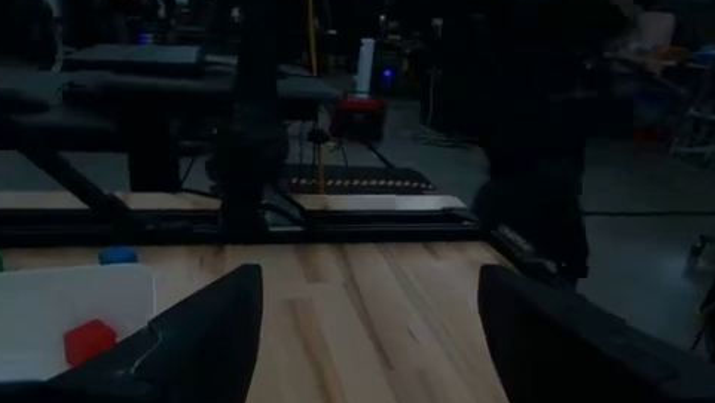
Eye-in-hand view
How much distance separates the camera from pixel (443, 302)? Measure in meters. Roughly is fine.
I'd say 0.56 m.
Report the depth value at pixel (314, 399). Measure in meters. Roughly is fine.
Around 0.40 m.
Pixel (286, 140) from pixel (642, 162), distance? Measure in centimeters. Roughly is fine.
Somewhere around 514 cm.
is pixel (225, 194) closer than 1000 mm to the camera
Yes
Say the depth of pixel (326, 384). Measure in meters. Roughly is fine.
0.41 m, roughly.
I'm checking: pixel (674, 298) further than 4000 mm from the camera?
No
